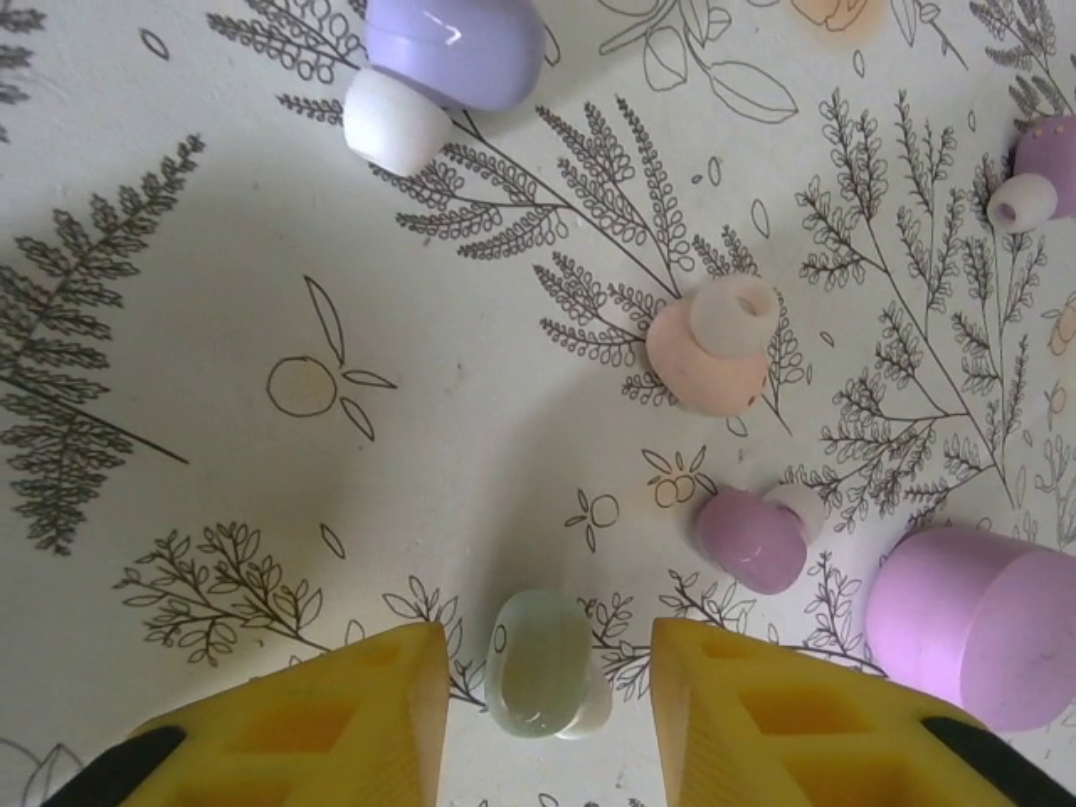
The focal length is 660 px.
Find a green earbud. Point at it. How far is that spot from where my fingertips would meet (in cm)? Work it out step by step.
Where the fingertips would meet: at (551, 653), depth: about 9.3 cm
Green earbud: at (542, 661), depth: about 9.4 cm
Ahead = object depth - fingertip depth = 9.4 - 9.3 = 0.1 cm
Right of the fingertips: about -0.1 cm
Down from the fingertips: about 0.2 cm
Total distance = sqrt(ahead^2 + right^2 + down^2) = sqrt(0.1^2 + (-0.1)^2 + 0.2^2) = 0.2 cm
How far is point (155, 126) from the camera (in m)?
0.072
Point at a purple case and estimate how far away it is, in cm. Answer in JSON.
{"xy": [984, 622], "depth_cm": 12.6}
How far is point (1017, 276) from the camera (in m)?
0.157
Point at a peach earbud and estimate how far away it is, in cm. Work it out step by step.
Pixel: (715, 345)
Opposite edges: (648, 330), (765, 352)
Size in the image = sqrt((765 - 648)^2 + (352 - 330)^2) = 119 px
True size: about 1.8 cm
Depth = focal length * true size / size in the image = 660 * 1.8 / 119 = 10.0 cm
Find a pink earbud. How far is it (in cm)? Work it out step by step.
Pixel: (754, 538)
Opposite edges: (717, 495), (806, 557)
Size in the image = sqrt((806 - 717)^2 + (557 - 495)^2) = 108 px
True size: about 1.9 cm
Depth = focal length * true size / size in the image = 660 * 1.9 / 108 = 11.6 cm
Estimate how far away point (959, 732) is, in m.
0.061
